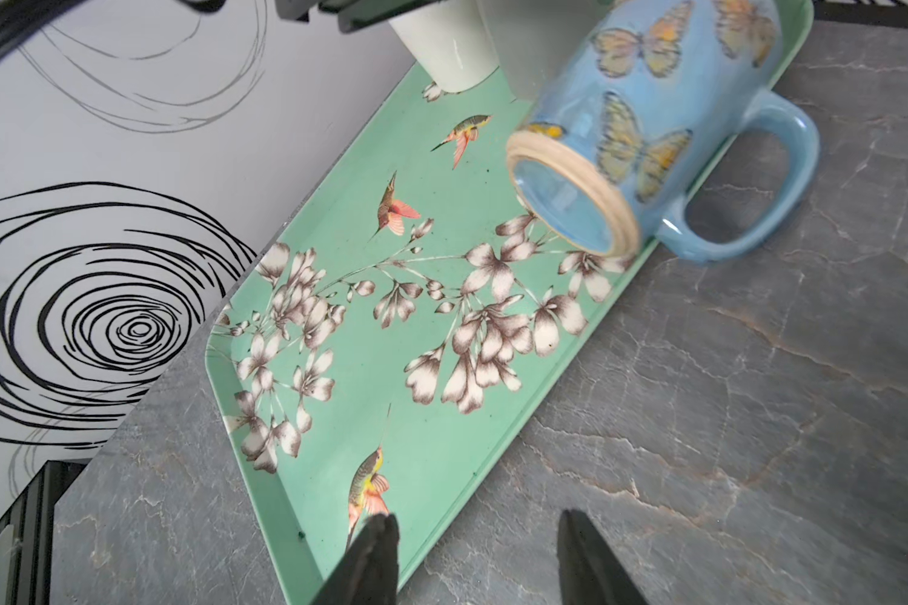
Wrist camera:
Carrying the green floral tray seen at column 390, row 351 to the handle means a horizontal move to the right in the frame.
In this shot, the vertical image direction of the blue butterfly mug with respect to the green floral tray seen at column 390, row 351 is up.
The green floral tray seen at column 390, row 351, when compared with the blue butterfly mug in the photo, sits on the left.
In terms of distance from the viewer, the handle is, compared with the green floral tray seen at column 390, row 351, closer.
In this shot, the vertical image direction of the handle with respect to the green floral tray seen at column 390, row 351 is up.
